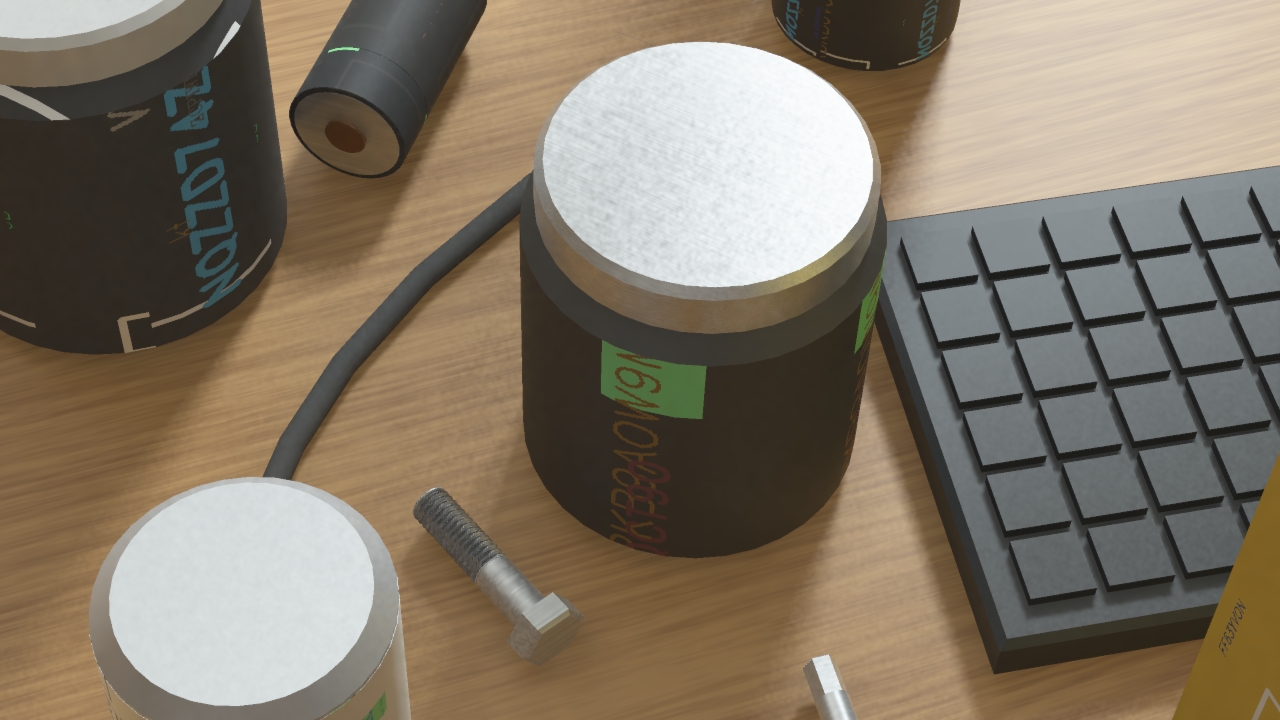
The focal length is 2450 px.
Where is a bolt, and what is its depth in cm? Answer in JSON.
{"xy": [500, 580], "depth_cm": 56.5}
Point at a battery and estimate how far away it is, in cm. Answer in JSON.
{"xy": [380, 81], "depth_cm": 63.5}
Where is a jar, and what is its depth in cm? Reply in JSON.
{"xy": [698, 296], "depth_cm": 50.6}
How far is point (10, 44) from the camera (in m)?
0.53
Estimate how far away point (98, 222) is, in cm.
57.1
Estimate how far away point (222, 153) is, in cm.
57.9
